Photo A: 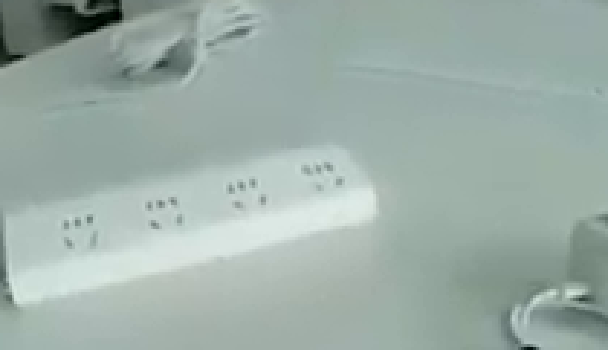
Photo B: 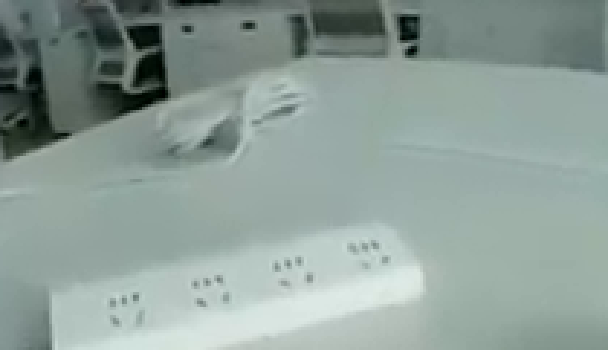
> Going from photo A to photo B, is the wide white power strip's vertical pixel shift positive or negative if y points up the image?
negative
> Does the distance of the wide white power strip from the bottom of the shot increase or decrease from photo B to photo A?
increase
